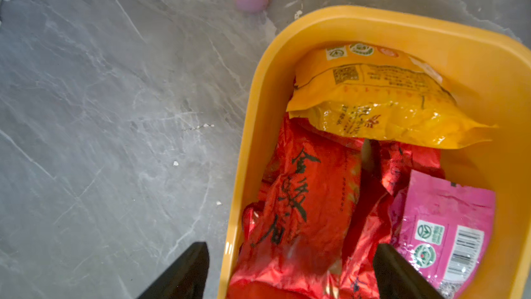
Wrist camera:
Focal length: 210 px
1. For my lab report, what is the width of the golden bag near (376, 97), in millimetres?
50 mm
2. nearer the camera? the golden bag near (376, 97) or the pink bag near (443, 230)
the golden bag
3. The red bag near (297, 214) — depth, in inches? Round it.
4 in
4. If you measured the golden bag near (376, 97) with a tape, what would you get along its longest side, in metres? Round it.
0.09 m
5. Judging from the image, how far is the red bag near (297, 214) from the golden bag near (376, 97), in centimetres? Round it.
7 cm
